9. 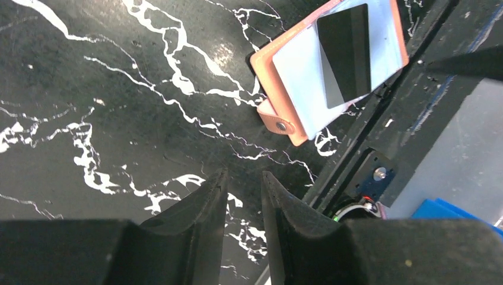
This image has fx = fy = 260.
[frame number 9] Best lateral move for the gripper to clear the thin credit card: left.
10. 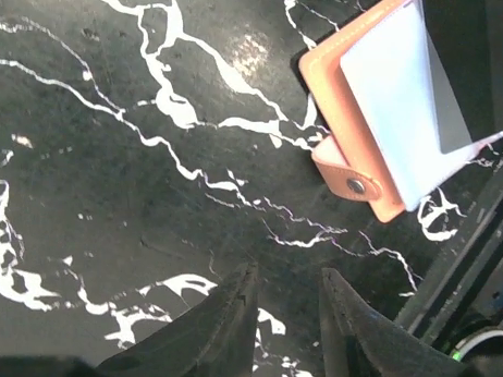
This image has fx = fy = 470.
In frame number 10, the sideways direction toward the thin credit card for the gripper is right.
